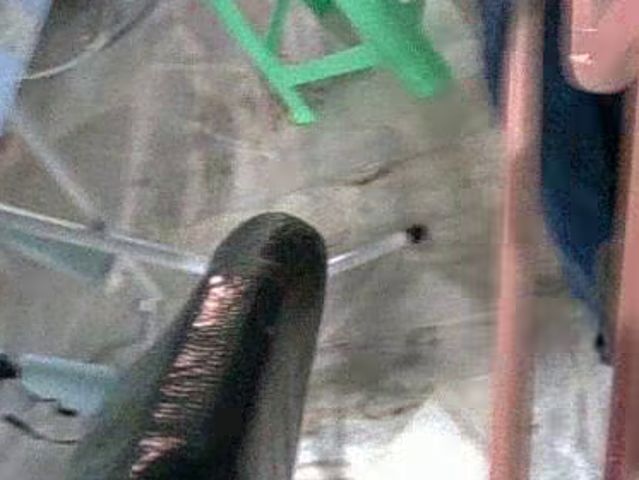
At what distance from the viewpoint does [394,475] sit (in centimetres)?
90.2

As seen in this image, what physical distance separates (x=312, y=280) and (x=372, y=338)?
0.926 meters

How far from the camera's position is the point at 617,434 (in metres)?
0.065

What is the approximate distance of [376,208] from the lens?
1106mm

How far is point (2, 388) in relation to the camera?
80.5cm

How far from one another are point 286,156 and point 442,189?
358 mm

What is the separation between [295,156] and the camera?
127.8 centimetres

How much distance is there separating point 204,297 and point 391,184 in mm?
1045

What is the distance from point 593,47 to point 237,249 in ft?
0.164

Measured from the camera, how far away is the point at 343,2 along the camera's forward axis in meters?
1.083

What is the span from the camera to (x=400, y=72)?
114.8cm

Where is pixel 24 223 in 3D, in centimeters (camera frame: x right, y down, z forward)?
(-33.6, -2.0, 85.5)

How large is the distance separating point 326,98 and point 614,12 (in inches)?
48.95

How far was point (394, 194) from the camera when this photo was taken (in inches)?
43.11

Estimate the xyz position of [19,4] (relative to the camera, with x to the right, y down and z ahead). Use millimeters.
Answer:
(-179, -143, 441)

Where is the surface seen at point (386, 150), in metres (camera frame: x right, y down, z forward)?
(0.112, -0.149, 1.147)

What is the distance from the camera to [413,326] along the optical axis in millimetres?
972
